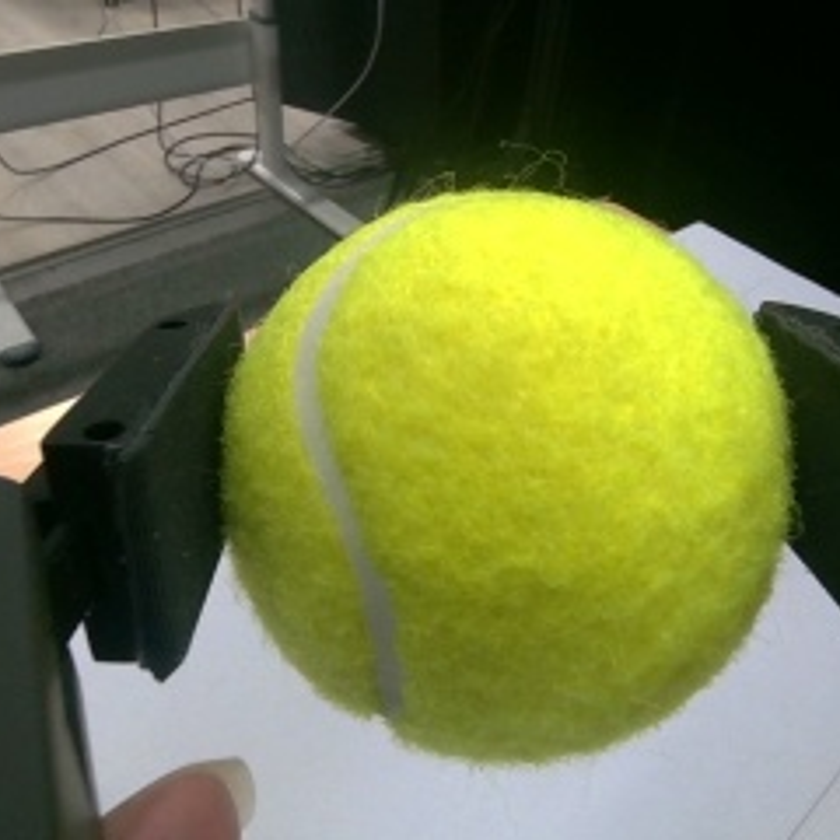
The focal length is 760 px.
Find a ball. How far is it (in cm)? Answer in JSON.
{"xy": [505, 474], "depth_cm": 7.7}
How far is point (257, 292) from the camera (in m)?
1.716
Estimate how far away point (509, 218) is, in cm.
8.9
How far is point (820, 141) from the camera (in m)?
1.194
